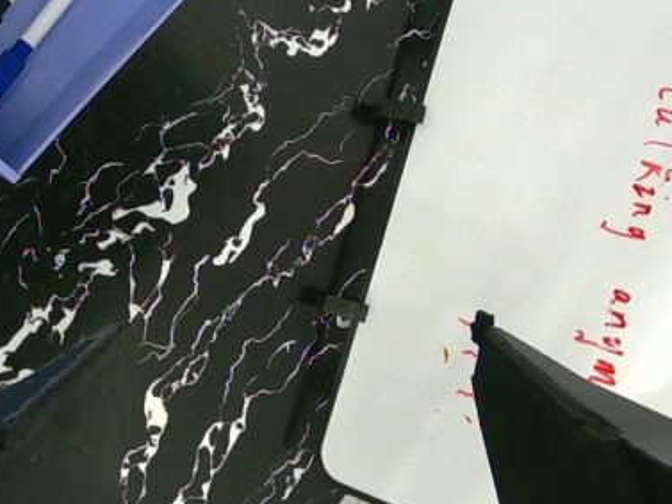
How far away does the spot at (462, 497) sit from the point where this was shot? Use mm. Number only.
464

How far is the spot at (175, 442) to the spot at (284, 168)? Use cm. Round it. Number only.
20

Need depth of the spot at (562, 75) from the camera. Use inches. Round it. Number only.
19

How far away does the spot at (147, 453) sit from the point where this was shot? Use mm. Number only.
456

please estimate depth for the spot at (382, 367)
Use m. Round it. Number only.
0.49

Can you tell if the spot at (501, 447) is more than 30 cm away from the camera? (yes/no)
no

